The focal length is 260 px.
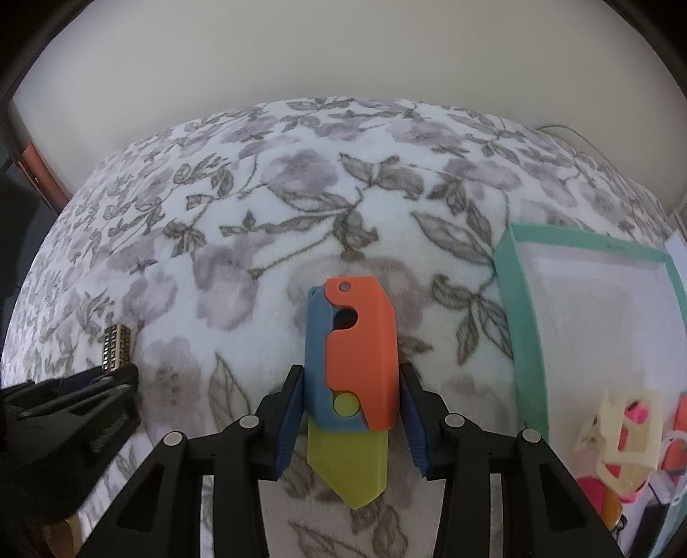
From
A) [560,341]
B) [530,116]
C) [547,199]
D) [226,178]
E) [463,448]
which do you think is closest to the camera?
[463,448]

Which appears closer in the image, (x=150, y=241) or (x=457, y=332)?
(x=457, y=332)

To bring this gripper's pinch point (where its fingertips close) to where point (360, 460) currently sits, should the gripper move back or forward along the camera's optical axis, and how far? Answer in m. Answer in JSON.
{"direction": "back", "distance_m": 0.035}

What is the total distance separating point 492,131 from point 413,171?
5.95 inches

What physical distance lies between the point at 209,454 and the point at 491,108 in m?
0.439

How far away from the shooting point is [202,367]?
135 mm

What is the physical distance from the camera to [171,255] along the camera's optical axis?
17.5cm

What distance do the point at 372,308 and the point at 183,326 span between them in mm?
123

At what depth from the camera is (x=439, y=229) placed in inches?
6.33

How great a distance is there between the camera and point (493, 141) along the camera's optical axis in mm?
208

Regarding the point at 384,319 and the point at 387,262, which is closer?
the point at 384,319

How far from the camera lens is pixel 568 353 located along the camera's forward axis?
0.113m

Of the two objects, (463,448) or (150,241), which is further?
(150,241)

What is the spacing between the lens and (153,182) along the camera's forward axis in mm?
246

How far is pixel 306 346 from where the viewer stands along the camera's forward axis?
0.115 metres

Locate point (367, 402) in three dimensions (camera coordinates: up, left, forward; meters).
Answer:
(-0.040, -0.008, 0.100)

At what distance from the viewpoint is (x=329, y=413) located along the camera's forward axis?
0.101m

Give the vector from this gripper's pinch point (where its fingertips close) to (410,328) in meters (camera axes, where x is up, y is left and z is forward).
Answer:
(0.023, -0.032, 0.006)

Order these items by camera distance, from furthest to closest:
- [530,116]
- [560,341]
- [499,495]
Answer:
[530,116], [560,341], [499,495]

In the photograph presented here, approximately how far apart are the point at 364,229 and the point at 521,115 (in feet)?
1.075

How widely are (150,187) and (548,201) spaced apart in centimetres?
43.2

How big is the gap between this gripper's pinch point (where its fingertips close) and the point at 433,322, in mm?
51

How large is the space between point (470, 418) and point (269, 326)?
117 millimetres

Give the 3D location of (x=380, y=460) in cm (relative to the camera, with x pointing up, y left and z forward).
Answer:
(-6.5, -1.3, 9.5)

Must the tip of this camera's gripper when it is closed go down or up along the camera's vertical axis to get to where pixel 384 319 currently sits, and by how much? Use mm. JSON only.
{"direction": "up", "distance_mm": 29}

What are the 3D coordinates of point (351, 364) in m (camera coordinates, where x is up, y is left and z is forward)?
(-0.025, -0.001, 0.107)

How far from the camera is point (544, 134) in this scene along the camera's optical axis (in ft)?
0.732
